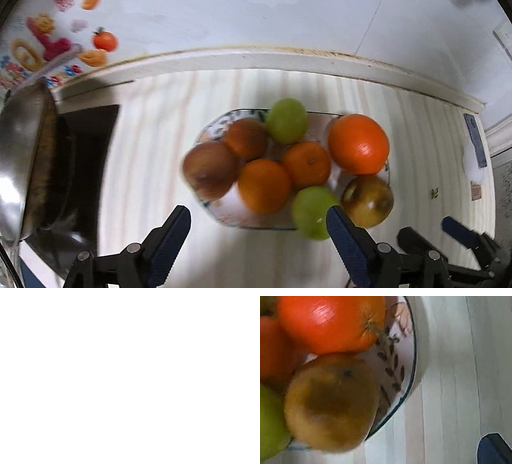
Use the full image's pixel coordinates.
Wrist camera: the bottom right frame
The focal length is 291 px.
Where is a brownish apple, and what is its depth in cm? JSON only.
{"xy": [332, 403], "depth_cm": 16.1}
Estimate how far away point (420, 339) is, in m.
0.237
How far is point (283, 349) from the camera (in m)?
0.221
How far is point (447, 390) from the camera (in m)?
0.220
